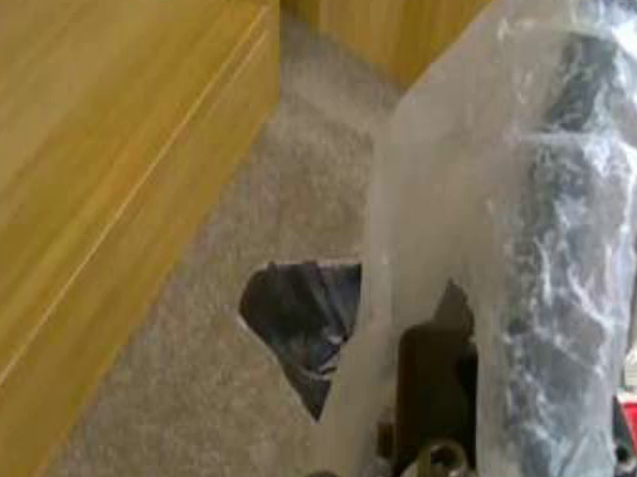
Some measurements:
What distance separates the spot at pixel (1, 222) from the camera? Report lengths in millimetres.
396 millimetres
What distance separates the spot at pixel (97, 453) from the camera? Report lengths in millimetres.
420 millimetres
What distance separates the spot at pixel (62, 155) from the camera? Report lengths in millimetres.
424 millimetres
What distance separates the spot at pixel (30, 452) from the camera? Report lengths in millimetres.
394 millimetres
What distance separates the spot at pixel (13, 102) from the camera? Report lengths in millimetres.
442 millimetres
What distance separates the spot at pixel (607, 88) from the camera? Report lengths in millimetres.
97 millimetres
